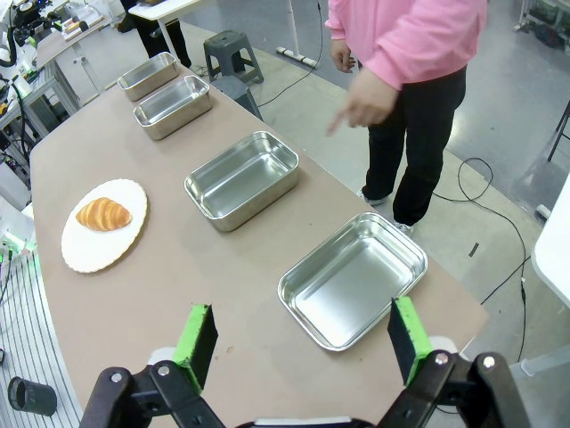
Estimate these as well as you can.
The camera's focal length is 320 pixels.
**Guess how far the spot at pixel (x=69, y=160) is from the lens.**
74.8 cm

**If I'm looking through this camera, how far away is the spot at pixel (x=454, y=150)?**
168.7 cm

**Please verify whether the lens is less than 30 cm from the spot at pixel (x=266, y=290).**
No

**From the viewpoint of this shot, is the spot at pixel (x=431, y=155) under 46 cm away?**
No

